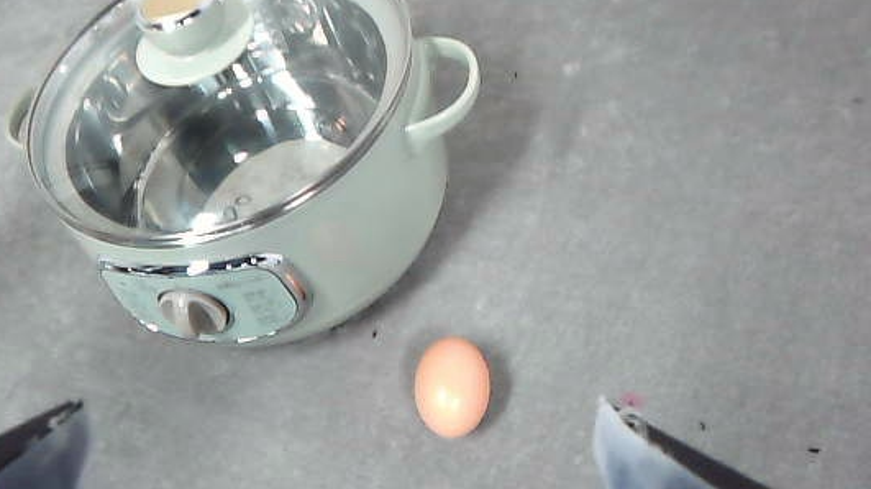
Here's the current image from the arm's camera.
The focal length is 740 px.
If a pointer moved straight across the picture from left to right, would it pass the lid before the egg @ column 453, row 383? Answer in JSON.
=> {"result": "yes"}
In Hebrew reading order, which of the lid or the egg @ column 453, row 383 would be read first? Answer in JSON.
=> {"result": "the egg"}
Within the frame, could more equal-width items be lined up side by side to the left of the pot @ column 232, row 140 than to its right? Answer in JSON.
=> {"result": "no"}
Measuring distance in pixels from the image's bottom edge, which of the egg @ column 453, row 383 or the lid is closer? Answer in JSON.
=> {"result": "the egg"}
